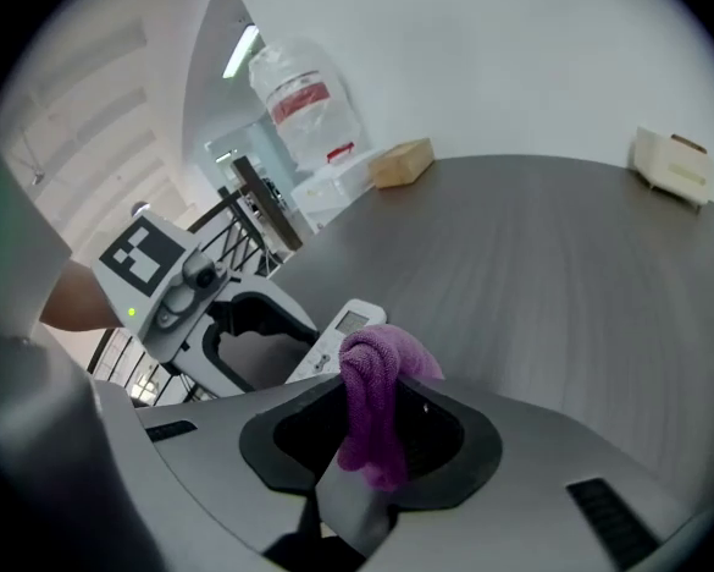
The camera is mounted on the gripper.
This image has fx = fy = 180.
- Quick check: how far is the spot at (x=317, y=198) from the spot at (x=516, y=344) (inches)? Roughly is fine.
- 26 in
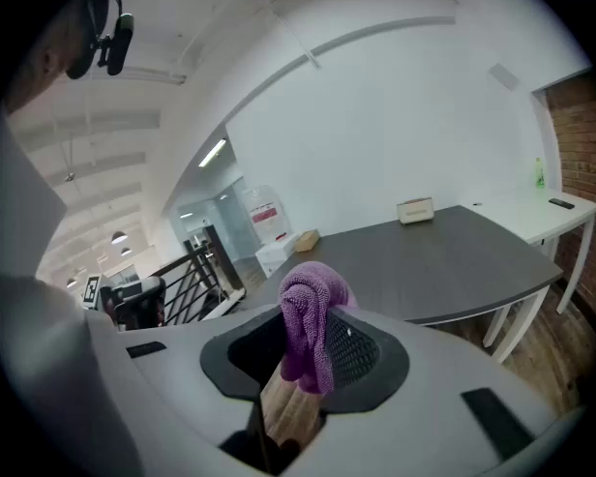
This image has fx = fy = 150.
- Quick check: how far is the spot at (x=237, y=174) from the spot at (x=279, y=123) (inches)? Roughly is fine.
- 121 in
